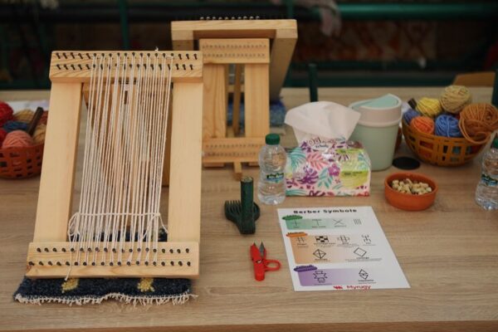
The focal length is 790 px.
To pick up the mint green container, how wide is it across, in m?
Around 0.1 m.
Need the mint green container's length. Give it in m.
Around 0.2 m.
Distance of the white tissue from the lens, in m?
Around 1.9 m.
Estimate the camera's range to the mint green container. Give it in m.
Around 1.9 m.
